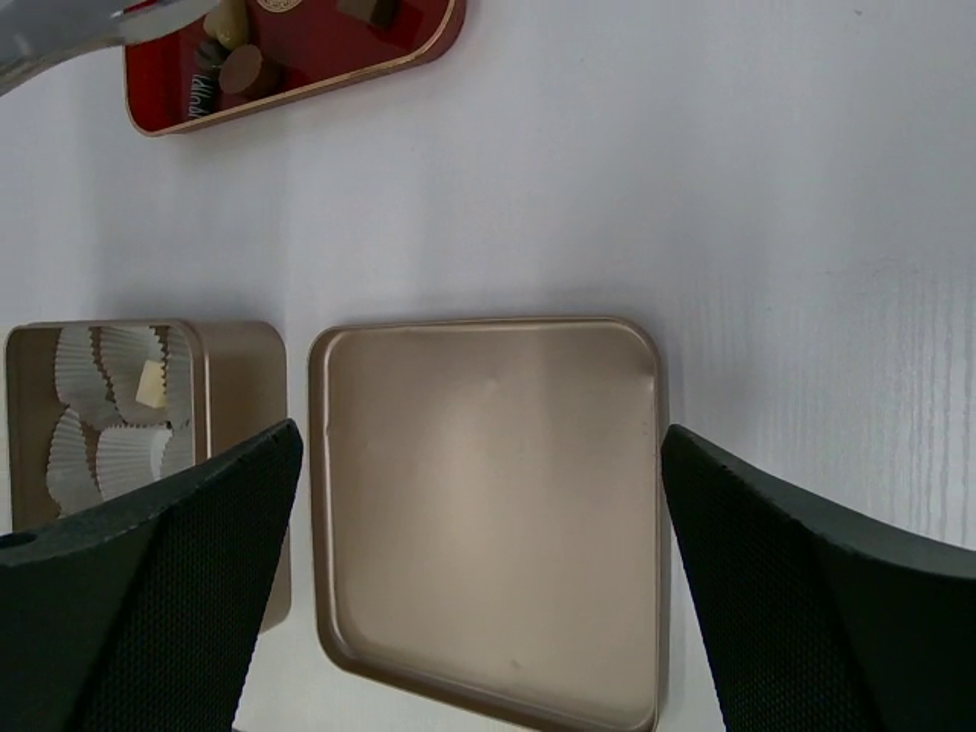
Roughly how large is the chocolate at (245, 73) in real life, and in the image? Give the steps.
Actual size ≈ 3.1 cm
Edge pixels: (228, 59), (269, 93)
Apparent size = √((269 - 228)² + (93 - 59)²) = 53 px
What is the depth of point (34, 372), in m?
0.39
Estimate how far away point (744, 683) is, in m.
0.10
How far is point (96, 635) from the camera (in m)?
0.07
